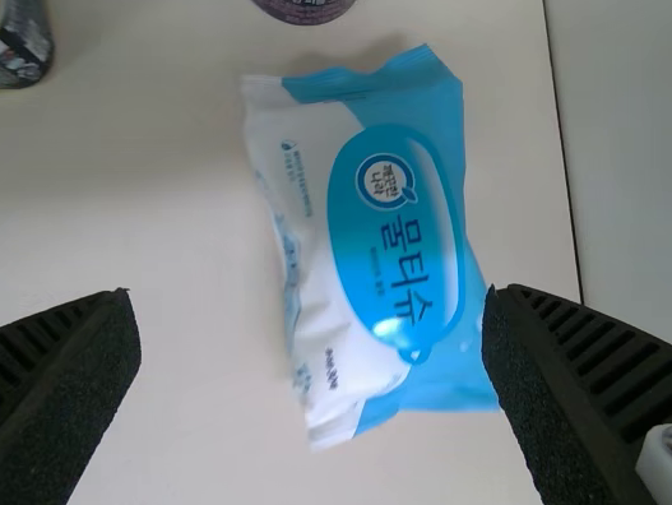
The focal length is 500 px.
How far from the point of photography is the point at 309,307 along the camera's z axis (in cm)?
17.8

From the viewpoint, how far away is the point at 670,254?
197mm

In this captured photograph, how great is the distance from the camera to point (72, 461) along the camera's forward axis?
0.085 meters

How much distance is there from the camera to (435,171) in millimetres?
174

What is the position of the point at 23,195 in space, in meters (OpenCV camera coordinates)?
(-0.129, -0.023, 0.209)

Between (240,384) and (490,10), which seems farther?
(490,10)

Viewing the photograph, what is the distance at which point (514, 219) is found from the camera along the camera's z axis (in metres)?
0.243

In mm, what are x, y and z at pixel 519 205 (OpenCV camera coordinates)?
(90, -23, 243)

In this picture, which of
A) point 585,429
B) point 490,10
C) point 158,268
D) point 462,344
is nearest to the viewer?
point 585,429

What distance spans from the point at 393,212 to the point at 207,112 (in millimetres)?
101

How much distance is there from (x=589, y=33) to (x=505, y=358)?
186 mm

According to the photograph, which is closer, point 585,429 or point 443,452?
point 585,429

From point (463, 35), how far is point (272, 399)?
0.192 metres

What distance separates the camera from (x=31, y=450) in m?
0.072

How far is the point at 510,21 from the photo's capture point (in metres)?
0.243

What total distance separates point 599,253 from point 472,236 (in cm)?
6.2

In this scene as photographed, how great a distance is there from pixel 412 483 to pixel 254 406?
84 mm

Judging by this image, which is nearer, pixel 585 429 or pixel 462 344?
pixel 585 429

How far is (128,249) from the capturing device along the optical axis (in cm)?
21.5

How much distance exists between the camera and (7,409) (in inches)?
2.90

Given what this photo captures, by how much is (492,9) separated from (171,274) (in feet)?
0.640

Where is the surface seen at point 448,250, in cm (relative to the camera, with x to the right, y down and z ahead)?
(3.9, -0.1, 17.4)

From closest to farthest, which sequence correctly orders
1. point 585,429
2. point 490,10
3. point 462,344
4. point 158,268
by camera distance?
point 585,429
point 462,344
point 158,268
point 490,10
